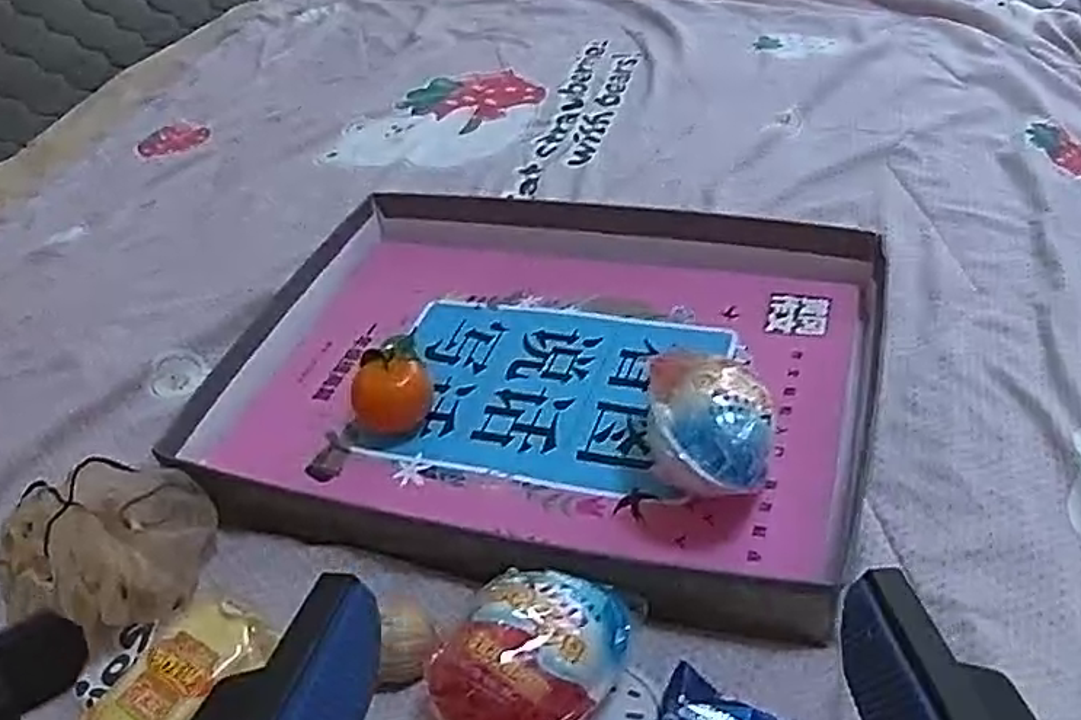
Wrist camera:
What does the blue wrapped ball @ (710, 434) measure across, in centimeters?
4.7 cm
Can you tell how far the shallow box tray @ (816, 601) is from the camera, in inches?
11.4 in
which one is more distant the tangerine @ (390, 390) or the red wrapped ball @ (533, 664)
the tangerine
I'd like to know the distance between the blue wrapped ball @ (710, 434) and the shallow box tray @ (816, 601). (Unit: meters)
0.072 m
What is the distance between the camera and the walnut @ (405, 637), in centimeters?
28.9 cm
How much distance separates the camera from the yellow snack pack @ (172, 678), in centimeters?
27.5 cm
